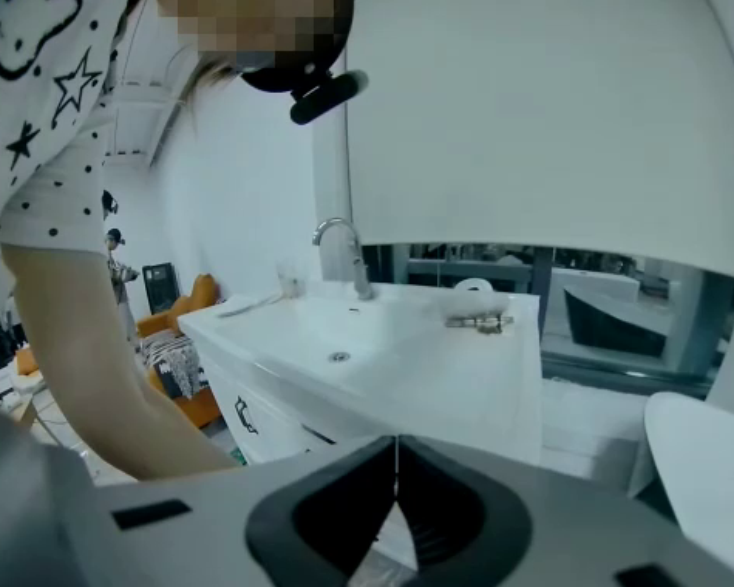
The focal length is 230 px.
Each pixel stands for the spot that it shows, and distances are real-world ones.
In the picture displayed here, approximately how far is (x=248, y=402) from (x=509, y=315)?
70.0 cm

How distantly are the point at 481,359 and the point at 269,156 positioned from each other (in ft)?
3.85

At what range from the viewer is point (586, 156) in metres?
0.45

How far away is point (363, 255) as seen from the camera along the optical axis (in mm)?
1124

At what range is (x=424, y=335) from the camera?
487 mm

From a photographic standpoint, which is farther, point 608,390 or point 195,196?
point 195,196

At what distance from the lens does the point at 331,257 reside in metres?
0.97

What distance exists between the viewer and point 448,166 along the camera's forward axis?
28.14 inches

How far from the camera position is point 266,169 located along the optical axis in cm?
102.2

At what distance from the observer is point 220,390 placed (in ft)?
2.30

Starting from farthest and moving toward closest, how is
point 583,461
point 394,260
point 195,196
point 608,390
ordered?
point 195,196 > point 394,260 > point 608,390 > point 583,461

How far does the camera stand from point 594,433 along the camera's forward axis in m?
0.44

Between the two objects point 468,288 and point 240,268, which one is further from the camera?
point 240,268

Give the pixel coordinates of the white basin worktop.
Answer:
[428, 369]

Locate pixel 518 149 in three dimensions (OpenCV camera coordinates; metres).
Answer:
(0.442, -0.457, 0.569)

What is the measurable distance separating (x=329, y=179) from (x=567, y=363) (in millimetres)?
1240

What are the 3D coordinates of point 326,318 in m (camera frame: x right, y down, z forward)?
(-0.123, 0.076, 0.705)

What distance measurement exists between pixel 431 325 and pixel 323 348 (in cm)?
27.0
